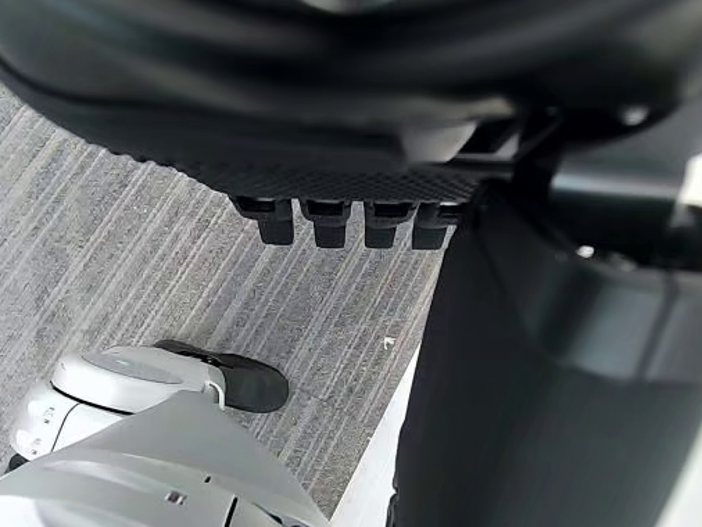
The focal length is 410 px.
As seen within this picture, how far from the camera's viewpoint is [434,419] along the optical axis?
0.064m

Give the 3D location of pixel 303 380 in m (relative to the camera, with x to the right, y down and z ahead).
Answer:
(-0.070, 0.174, 0.609)

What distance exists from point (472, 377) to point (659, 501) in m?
0.027

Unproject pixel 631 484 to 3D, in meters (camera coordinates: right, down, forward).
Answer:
(0.034, 0.027, 0.048)

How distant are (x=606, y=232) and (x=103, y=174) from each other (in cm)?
65.9

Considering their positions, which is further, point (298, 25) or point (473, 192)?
point (473, 192)

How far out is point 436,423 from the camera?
0.064 metres

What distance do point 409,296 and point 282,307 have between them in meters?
0.203

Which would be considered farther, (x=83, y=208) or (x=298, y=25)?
(x=83, y=208)

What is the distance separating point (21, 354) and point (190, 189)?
30.5 centimetres

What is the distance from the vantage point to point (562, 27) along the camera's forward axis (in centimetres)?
4.3

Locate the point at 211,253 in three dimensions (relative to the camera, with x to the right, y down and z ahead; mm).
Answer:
(-200, -15, 604)

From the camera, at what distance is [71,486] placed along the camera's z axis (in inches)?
4.16

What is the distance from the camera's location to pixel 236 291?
0.604 m

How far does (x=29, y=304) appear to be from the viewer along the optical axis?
53.9 centimetres

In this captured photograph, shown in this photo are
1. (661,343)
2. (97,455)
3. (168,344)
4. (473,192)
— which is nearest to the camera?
(661,343)

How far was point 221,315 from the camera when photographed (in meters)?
0.595

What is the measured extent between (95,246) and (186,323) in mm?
158

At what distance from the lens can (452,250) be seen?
0.221 ft

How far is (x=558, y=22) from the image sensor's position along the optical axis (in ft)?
0.139

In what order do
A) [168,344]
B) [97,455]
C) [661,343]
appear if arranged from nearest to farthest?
1. [661,343]
2. [97,455]
3. [168,344]

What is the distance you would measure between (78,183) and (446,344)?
0.649 meters

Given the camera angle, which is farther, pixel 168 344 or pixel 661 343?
pixel 168 344
